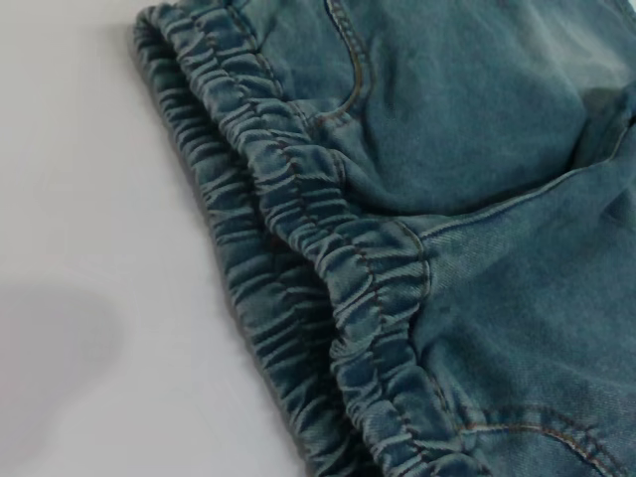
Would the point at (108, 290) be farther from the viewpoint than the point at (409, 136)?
No
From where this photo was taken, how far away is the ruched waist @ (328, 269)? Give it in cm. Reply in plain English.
Looks like 21.9 cm.
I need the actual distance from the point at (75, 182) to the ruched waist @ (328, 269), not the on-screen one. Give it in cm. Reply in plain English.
Approximately 9.2 cm.
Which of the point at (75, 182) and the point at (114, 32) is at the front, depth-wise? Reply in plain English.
Closer: the point at (75, 182)
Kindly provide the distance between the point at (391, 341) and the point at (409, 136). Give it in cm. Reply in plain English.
About 11.1 cm.
